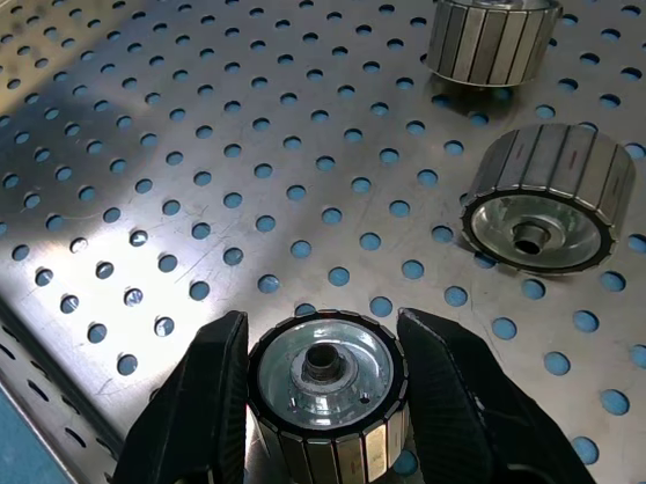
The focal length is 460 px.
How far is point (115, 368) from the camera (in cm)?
14.6
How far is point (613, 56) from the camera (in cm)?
17.9
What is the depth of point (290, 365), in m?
0.10
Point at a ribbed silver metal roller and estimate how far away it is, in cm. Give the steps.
Position in the image: (547, 203)
Edges: (525, 269), (573, 125)
Span in the image = √((573 − 525)² + (269 − 125)²) = 152 px
Real span ≈ 4.4 cm
Distance = focal length × real span ÷ span in the image = 460 × 4.4 ÷ 152 = 13.3 cm
